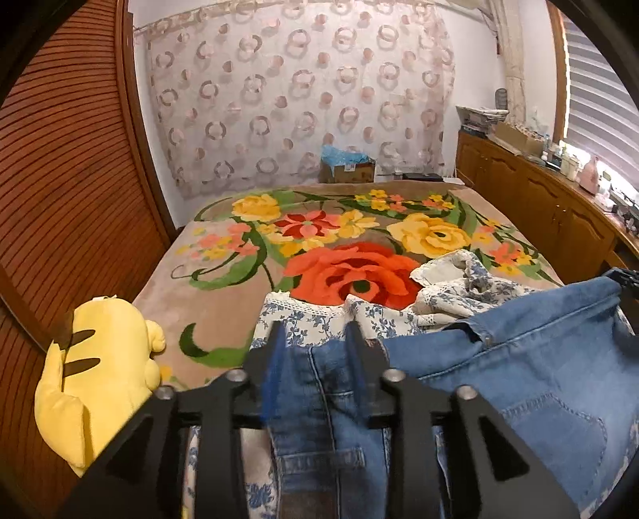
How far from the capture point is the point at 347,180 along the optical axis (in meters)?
1.575

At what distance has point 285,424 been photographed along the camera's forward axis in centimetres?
13.3

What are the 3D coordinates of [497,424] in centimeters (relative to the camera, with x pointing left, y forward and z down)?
(-5.6, 4.8, 5.0)

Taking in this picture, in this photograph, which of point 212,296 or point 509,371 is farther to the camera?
point 212,296

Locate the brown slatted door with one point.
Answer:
(68, 192)

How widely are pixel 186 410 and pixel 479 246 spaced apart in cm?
95.8

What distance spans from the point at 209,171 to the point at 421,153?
5.452ft

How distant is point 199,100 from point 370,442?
1919mm

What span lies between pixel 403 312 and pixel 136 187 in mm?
962

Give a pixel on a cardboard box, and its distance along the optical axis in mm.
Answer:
(352, 168), 1545 mm

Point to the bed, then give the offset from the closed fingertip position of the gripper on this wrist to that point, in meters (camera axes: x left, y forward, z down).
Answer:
(224, 288), offset (0.246, 0.491, 0.026)

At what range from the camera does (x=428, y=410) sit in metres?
0.062

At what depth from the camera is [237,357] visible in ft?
1.490

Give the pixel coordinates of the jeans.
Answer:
(519, 383)

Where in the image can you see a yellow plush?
(100, 375)

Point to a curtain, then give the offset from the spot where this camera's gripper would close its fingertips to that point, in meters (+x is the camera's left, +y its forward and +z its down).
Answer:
(304,92), offset (0.087, 1.254, -1.223)

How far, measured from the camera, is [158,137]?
1392 mm

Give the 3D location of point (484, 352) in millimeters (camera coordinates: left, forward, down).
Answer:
(-131, 151, 68)

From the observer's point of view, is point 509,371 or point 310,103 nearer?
point 509,371

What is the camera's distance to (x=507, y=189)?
1.269m

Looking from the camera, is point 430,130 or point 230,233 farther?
point 430,130

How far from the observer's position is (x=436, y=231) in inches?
33.48

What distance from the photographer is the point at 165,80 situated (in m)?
1.114
